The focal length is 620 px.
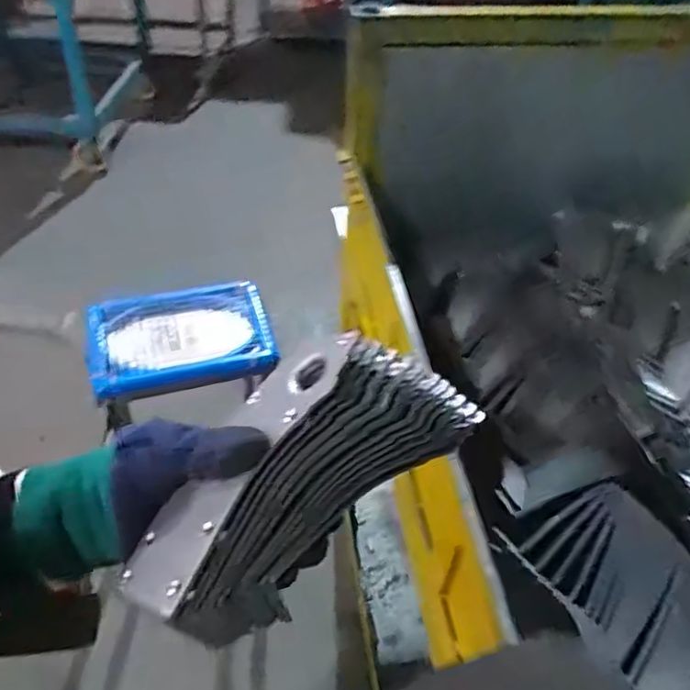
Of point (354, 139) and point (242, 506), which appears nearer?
point (242, 506)

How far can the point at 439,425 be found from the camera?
39.0 centimetres

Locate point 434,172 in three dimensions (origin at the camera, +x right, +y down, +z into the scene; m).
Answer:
(0.160, -0.309, 1.108)

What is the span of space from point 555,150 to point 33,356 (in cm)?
177.4

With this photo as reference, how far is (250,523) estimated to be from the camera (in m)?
0.325

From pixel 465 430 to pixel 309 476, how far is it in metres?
0.115

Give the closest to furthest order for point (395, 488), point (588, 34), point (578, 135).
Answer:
point (588, 34), point (578, 135), point (395, 488)

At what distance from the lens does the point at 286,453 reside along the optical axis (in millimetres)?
331

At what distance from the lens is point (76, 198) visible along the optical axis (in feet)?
7.713

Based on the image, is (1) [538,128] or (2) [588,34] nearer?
(2) [588,34]

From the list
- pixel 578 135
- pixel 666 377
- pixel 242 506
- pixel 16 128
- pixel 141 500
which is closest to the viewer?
pixel 242 506

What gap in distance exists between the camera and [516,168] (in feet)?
3.547

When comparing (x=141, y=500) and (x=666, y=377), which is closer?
(x=141, y=500)

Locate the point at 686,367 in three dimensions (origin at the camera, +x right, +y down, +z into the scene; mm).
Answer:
(411, 27, 747)

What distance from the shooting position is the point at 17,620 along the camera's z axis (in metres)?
0.354

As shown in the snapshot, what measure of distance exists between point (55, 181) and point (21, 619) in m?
2.345

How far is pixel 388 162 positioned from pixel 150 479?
87.7cm

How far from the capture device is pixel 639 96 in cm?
95.6

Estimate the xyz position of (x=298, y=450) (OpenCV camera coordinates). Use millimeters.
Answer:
(-25, 57, 337)

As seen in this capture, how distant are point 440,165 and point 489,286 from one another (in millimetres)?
268

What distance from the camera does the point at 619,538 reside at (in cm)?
64.9

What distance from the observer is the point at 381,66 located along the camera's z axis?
95.0cm

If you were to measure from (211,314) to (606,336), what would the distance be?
71.6cm
